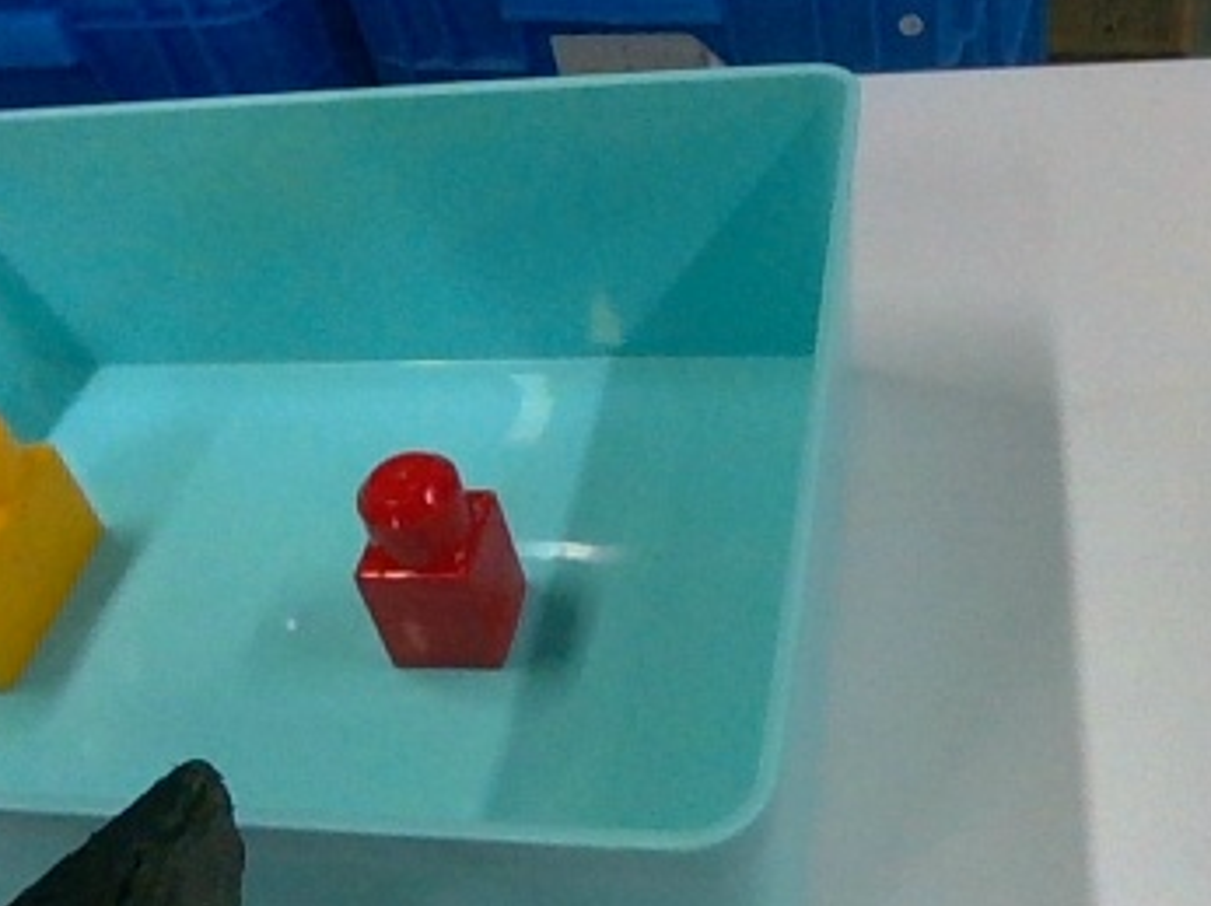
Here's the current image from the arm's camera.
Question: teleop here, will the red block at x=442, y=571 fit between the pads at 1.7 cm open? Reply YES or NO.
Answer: NO

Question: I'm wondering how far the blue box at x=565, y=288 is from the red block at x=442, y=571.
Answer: 11.7 cm

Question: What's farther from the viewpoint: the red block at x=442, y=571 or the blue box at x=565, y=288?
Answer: the blue box

